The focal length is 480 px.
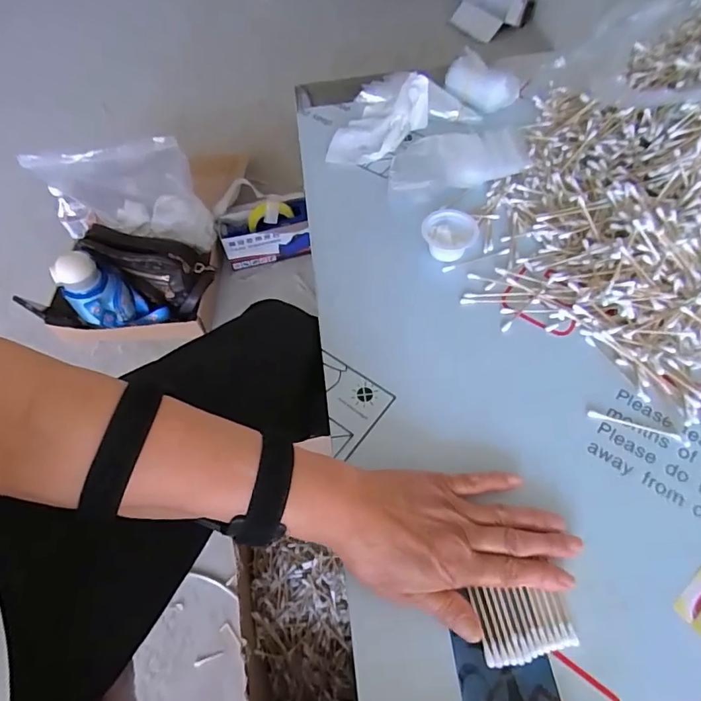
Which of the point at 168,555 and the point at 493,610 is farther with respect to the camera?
the point at 168,555

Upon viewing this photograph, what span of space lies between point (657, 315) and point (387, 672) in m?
0.356

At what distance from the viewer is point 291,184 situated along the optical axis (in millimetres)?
1235

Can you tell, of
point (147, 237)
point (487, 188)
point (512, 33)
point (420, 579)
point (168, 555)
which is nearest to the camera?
point (420, 579)

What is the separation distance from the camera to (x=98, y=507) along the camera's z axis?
1.245ft

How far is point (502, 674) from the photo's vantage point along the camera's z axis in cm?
30.6

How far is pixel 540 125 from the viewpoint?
56.9cm

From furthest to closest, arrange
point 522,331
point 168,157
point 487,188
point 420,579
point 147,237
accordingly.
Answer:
point 147,237
point 168,157
point 487,188
point 522,331
point 420,579

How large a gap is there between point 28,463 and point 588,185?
54.8 centimetres

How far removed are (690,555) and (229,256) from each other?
0.952 metres

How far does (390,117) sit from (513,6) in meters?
1.240

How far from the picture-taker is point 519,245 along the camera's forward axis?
48.3 centimetres

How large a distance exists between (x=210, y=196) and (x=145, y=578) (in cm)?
112.8

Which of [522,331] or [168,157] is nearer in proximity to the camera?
[522,331]

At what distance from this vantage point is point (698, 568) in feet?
1.082

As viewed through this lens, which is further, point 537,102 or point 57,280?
point 57,280

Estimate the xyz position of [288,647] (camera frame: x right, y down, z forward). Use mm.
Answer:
(-84, 398, 639)

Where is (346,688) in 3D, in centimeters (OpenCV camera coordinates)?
(-0.5, 45.3, 64.0)

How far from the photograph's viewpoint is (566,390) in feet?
1.317

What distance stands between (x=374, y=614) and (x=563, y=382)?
0.238m

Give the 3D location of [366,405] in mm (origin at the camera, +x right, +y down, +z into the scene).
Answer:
(14, 47, 409)

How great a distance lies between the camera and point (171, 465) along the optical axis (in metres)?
0.266

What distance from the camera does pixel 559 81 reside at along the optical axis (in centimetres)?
57.6
